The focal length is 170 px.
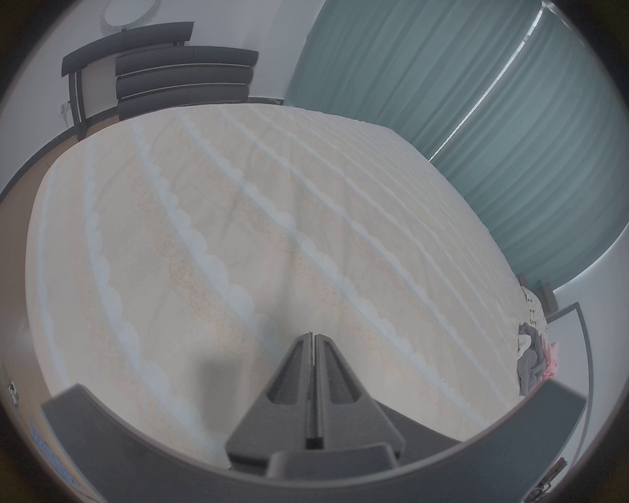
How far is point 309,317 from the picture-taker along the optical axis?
4.93 inches

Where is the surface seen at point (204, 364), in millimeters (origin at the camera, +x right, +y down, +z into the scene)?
(-68, 70, 82)

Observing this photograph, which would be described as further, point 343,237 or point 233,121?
point 233,121

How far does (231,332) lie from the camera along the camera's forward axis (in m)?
0.099

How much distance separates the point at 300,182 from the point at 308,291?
0.461 ft

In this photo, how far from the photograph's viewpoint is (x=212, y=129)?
0.655 ft

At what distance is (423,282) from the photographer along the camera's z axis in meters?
0.201

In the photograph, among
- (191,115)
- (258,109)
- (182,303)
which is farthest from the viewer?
(258,109)

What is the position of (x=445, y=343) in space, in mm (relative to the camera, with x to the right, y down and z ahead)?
(164, 115, 164)

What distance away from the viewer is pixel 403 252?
0.214 m

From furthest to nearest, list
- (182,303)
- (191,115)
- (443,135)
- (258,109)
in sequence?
(443,135), (258,109), (191,115), (182,303)

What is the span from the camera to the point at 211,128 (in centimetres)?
20.0

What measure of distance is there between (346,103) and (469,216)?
1410 millimetres

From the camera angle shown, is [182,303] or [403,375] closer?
[182,303]

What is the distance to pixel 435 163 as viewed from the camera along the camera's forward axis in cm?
103.6

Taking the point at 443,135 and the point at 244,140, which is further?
the point at 443,135

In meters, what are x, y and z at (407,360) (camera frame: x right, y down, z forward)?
(0.090, 0.106, 0.135)

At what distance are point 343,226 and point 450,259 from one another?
244 millimetres

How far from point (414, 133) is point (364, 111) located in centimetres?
47.4

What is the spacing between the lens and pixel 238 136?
21.4cm

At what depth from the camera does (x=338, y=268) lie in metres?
0.159

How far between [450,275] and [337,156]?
29.8 cm

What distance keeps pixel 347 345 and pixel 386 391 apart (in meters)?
0.057
